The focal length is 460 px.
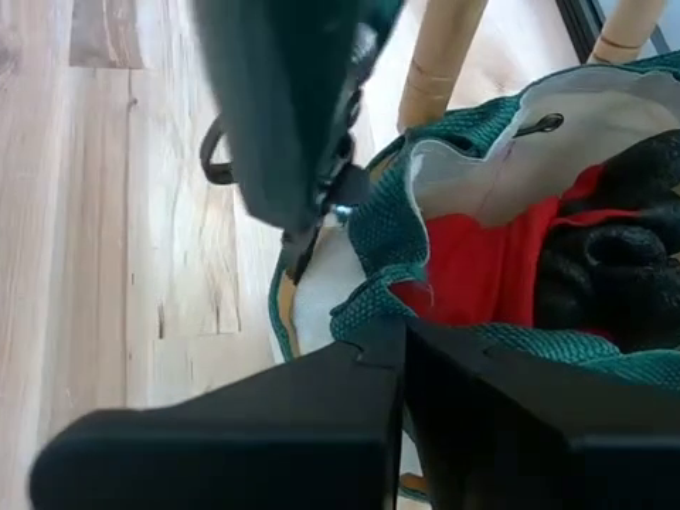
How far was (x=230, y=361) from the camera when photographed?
0.739ft

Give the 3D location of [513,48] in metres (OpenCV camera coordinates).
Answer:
(0.133, -0.158, 0.345)

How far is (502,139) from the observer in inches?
6.17

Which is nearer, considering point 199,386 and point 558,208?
point 558,208

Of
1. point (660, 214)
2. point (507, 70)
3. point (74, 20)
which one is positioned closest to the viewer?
point (660, 214)

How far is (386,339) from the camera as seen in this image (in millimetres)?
82

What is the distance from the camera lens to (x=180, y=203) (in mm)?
250

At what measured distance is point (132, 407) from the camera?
0.690 feet

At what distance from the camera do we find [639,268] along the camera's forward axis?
0.490 feet

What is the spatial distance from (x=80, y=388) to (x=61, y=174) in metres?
0.11

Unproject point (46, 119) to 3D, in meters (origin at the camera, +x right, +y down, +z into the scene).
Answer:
(-0.158, -0.073, 0.252)

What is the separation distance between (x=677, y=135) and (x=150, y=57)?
274mm

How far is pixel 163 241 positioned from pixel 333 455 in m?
0.23

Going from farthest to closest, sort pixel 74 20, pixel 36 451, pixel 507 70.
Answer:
pixel 507 70, pixel 74 20, pixel 36 451

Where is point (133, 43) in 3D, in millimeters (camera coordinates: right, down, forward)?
(-124, -128, 281)

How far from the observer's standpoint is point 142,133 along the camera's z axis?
0.26m

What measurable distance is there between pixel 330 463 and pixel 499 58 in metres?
0.36

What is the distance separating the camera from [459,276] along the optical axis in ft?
0.51

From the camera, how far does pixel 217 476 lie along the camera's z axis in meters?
0.04

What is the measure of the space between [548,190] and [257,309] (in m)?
0.15

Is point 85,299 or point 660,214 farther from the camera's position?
point 85,299

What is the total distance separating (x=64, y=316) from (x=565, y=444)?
23.3 centimetres

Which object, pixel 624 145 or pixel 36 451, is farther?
pixel 36 451
